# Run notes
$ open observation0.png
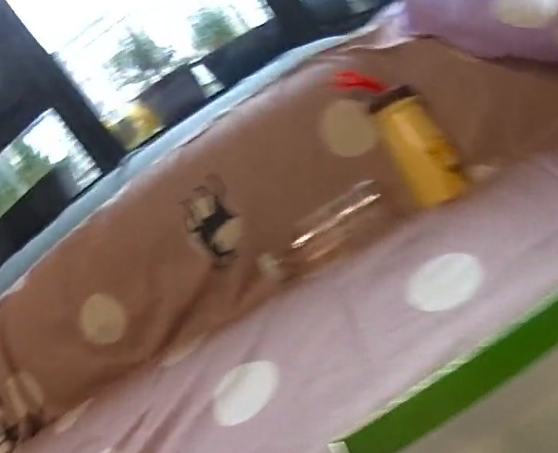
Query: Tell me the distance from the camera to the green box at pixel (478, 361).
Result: 9.0 inches
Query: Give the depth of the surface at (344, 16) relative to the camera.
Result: 46.7 inches
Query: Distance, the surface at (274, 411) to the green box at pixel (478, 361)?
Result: 8.0 inches
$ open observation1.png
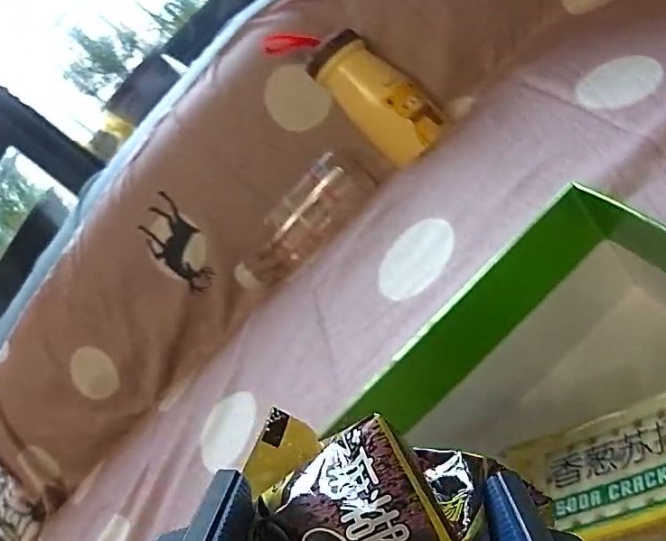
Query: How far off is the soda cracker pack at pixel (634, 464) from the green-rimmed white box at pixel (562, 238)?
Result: 3.8 inches
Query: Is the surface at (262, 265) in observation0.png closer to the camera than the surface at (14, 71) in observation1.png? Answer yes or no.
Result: Yes
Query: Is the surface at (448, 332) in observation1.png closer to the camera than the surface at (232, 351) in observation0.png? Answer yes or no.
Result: Yes
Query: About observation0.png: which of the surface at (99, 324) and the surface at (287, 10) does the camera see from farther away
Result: The surface at (287, 10)
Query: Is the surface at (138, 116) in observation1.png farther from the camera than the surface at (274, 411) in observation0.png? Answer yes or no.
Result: Yes
